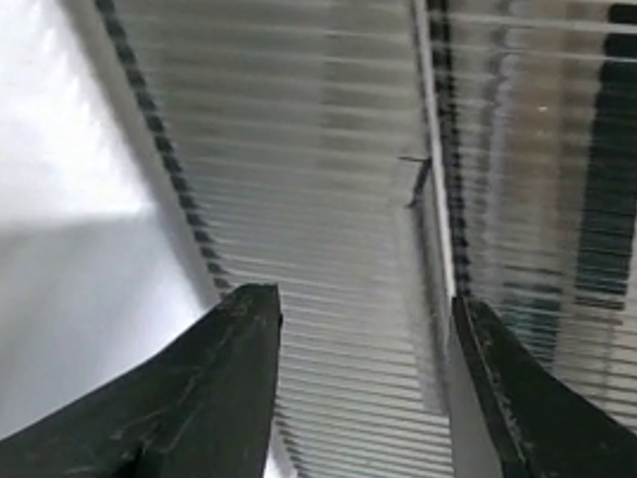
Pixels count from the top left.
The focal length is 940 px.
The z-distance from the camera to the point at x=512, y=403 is 3.8 in.
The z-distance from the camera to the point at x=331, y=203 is 6.3 in.
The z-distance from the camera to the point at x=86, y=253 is 6.2 in.
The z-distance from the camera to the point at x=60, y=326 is 6.1 in.
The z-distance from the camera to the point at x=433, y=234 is 6.1 in.
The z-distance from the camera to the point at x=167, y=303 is 7.4 in.
